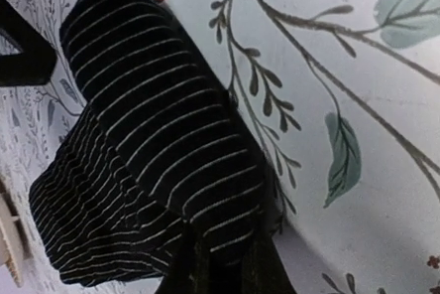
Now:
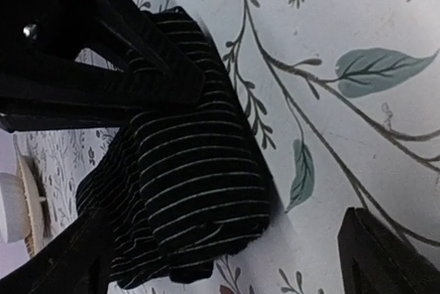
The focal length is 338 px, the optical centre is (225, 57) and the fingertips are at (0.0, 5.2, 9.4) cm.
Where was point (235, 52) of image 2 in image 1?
[226, 13]
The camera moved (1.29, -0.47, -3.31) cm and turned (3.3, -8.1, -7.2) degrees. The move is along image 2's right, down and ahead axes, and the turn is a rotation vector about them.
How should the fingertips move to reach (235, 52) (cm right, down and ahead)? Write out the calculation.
Same point in image 1: (226, 13)
Lens distortion: small
Corrected for the turn = (226, 13) rotated by (-3.3, 8.1, 7.2) degrees = (278, 36)
Shift in x = 278 - 235 = 43 px
Pixels from centre = 278 - 225 = 53 px
Depth = (focal length · move right - pixels from centre · move ahead) / shift = (338 · 1.29 - 53 · (-3.31)) / 43 = (436.02 - (-175.43)) / 43 = 611.45 / 43 = 14.2 cm
Right of the camera = (x - centre x) · depth / focal length = (235 - 225) · 14.2 / 338 = 0.4 cm
Down from the camera = (y - centre y) · depth / focal length = (52 - 57) · 14.2 / 338 = -0.2 cm
Offset = (right, down, depth) - fingertips = (0.4, -0.2, 14.2) - (0.0, 5.2, 9.4) = (0.4, -5.4, 4.8) cm
Would closing now pinch that exact spot? no
